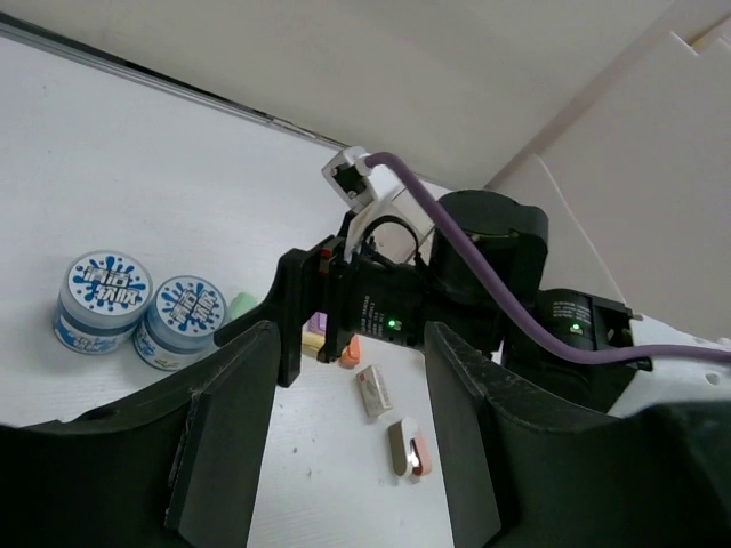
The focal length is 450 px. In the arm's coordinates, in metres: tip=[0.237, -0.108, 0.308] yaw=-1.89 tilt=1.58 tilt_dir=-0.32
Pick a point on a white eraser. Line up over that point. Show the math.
White eraser: pixel (377, 400)
Where the gripper would land: (138, 509)
Gap right in the picture ≈ 0.216 m
Gap up in the picture ≈ 0.139 m
Picture right, in the arm's axes = (cos(yaw), sin(yaw)) = (cos(-1.89), sin(-1.89)) = (-0.314, -0.949)
Picture up, in the arm's axes = (-sin(yaw), cos(yaw)) = (0.949, -0.314)
Move = gap right × picture right + gap up × picture up = 0.216 × (-0.314, -0.949) + 0.139 × (0.949, -0.314) = (0.064, -0.249) m
New position = tip + move = (0.237, -0.108) + (0.064, -0.249) = (0.301, -0.357) m
Length of the move = √(0.064² + (-0.249)²) = 0.257 m
Already lined up (within 0.02 m)? 0.257 ≥ 0.02, so no
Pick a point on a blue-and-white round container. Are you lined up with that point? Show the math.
Blue-and-white round container: pixel (105, 296)
Where the gripper would land: (138, 509)
Gap right in the picture ≈ -0.080 m
Gap up in the picture ≈ 0.130 m
Picture right, in the arm's axes = (cos(yaw), sin(yaw)) = (cos(-1.89), sin(-1.89)) = (-0.314, -0.949)
Picture up, in the arm's axes = (-sin(yaw), cos(yaw)) = (0.949, -0.314)
Move = gap right × picture right + gap up × picture up = -0.080 × (-0.314, -0.949) + 0.130 × (0.949, -0.314) = (0.148, 0.035) m
New position = tip + move = (0.237, -0.108) + (0.148, 0.035) = (0.385, -0.073) m
Length of the move = √(0.148² + 0.035²) = 0.152 m
Lined up (within 0.02 m)? 0.152 ≥ 0.02, so no
